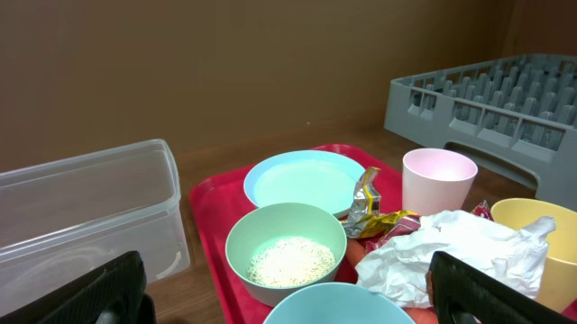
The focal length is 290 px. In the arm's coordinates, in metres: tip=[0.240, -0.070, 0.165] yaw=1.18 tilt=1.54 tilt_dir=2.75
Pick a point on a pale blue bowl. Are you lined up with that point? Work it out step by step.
Pale blue bowl: at (335, 302)
Going straight down, the gripper lands: below the image
Error right in the image ≈ 0.029 m
Error up in the image ≈ 0.089 m
Image right, in the arm's axes = (cos(yaw), sin(yaw)) = (cos(1.18), sin(1.18)) = (0.381, 0.925)
Image up, in the arm's axes = (-sin(yaw), cos(yaw)) = (-0.925, 0.381)
Move = error right · image right + error up · image up = 0.029 · (0.381, 0.925) + 0.089 · (-0.925, 0.381) = (-0.071, 0.061) m
Goal = tip + move = (0.240, -0.070) + (-0.071, 0.061) = (0.169, -0.009) m
Length of the move = √((-0.071)² + 0.061²) = 0.094 m
Lined up (within 0.02 m)? 0.094 ≥ 0.02, so no
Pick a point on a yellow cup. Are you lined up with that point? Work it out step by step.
Yellow cup: at (516, 211)
Going straight down, the gripper lands: below the image
Error right in the image ≈ 0.200 m
Error up in the image ≈ 0.143 m
Image right, in the arm's axes = (cos(yaw), sin(yaw)) = (cos(1.18), sin(1.18)) = (0.381, 0.925)
Image up, in the arm's axes = (-sin(yaw), cos(yaw)) = (-0.925, 0.381)
Move = error right · image right + error up · image up = 0.200 · (0.381, 0.925) + 0.143 · (-0.925, 0.381) = (-0.056, 0.239) m
Goal = tip + move = (0.240, -0.070) + (-0.056, 0.239) = (0.184, 0.169) m
Length of the move = √((-0.056)² + 0.239²) = 0.245 m
Lined up (within 0.02 m)? 0.245 ≥ 0.02, so no
